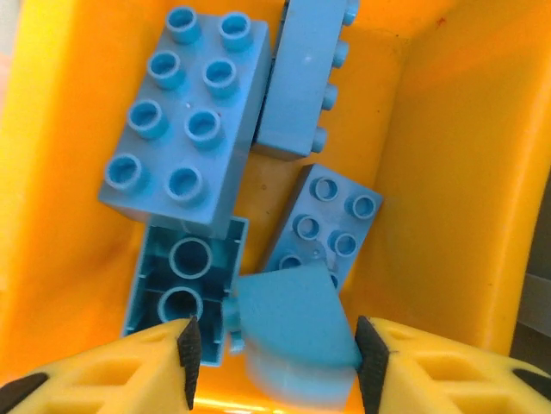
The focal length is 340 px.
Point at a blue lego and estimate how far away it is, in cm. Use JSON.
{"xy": [330, 213], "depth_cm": 12.9}
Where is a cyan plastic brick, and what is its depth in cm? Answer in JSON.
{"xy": [176, 166], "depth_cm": 8.6}
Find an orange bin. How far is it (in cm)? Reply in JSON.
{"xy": [439, 124], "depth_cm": 11.1}
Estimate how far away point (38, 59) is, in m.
0.07
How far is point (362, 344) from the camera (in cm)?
8.5
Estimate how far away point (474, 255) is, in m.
0.08
